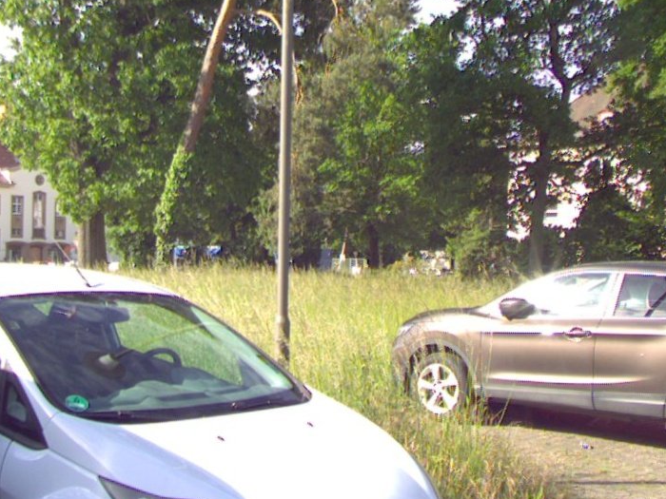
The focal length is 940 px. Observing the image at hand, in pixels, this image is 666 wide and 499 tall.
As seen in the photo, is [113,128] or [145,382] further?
[113,128]

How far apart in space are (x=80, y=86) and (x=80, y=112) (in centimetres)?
88

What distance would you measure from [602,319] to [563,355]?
18.5 inches

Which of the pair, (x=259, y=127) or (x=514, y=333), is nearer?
(x=514, y=333)

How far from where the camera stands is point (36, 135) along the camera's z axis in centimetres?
3512

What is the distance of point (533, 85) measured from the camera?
35.2 meters

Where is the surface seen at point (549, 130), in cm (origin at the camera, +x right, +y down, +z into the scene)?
(881, -473, 4120)

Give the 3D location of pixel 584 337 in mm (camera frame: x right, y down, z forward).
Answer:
(2155, 745, 8625)

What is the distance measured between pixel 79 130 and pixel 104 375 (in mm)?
30749

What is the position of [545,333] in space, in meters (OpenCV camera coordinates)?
(1.88, 0.74, 8.87)

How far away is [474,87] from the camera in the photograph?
129 ft

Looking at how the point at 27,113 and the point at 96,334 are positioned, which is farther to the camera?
the point at 27,113

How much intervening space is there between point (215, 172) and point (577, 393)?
28.1 m

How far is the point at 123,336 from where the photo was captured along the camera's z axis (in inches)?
205

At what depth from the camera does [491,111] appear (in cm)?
4218

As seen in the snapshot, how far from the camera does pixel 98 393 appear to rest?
503 cm

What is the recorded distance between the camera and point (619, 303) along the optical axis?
8900mm

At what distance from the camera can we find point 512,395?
9.22m

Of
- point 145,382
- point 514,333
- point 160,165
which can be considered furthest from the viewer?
point 160,165

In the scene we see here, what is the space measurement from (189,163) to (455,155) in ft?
42.8

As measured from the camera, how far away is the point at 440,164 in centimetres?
4595

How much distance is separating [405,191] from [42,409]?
60192 mm

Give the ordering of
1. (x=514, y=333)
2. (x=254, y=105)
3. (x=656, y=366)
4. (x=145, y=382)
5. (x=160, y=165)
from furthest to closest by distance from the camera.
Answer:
(x=160, y=165) → (x=254, y=105) → (x=514, y=333) → (x=656, y=366) → (x=145, y=382)
